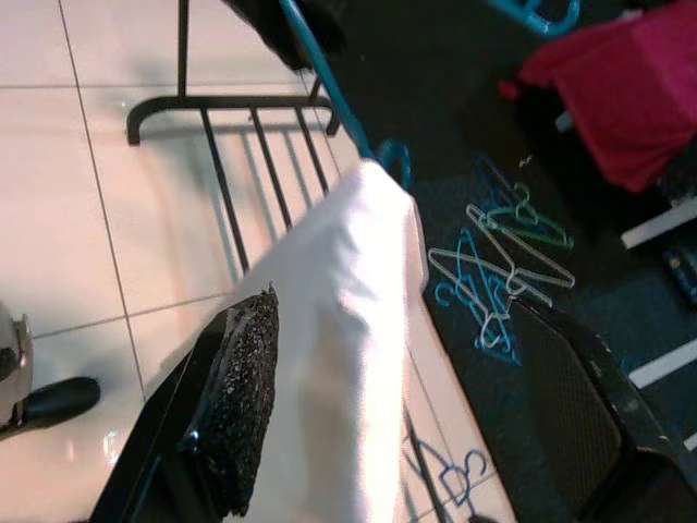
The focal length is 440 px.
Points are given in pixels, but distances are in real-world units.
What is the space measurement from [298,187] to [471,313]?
0.53 metres

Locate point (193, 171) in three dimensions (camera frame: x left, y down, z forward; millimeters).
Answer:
(360, -201, 1019)

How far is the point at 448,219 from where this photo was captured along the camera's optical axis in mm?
1178

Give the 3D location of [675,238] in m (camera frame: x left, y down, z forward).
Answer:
(-1.021, -0.062, 1.360)

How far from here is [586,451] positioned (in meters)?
0.07

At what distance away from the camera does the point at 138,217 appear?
94.5 centimetres

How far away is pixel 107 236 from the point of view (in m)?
0.91

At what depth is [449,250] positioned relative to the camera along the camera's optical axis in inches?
45.01

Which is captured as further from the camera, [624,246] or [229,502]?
[624,246]

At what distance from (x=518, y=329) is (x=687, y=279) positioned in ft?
5.07

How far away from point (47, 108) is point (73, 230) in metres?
0.30

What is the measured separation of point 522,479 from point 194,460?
43.06 inches

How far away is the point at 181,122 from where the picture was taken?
3.458 feet

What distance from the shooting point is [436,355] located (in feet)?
3.37

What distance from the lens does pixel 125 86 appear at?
1.04m

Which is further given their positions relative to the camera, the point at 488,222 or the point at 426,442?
the point at 488,222

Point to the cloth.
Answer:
(338, 327)
